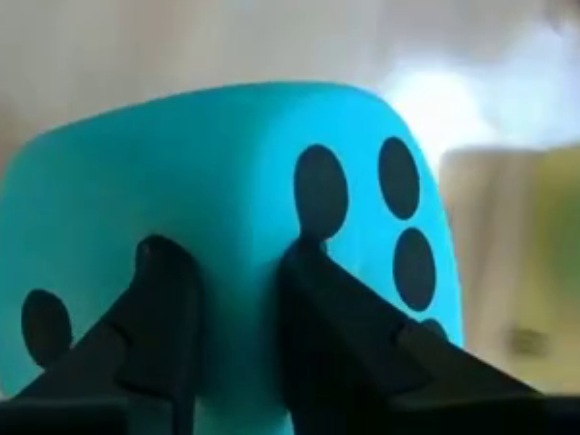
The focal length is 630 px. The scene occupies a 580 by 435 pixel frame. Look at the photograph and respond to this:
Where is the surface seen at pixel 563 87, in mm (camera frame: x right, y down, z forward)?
(180, -88, 448)

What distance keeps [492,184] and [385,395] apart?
33.6 centimetres

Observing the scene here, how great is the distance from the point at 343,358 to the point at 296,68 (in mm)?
218

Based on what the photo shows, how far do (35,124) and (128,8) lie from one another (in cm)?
5.7

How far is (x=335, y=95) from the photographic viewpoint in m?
0.114

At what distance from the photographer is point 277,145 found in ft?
0.327

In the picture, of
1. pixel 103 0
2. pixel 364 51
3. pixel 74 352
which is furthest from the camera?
pixel 364 51

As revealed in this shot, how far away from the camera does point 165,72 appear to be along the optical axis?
0.227 meters

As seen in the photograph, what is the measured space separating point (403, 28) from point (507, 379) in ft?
0.937

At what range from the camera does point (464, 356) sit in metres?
0.072

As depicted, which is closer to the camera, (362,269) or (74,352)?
(74,352)

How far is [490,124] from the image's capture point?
38.2 centimetres

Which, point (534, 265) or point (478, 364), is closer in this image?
point (478, 364)

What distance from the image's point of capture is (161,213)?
9.8 centimetres

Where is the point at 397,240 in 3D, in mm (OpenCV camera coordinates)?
(20, 4, 128)

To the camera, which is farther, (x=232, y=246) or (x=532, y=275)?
(x=532, y=275)

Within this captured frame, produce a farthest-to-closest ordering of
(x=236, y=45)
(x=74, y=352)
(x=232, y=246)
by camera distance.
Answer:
(x=236, y=45) → (x=232, y=246) → (x=74, y=352)

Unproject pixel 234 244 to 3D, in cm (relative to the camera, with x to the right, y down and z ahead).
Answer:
(-0.8, 0.4, 9.2)

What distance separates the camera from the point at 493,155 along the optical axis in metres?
0.384

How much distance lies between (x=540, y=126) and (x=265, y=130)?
364 mm

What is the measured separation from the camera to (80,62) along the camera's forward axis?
20.4 centimetres

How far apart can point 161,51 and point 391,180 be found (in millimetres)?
131

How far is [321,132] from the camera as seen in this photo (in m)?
0.110
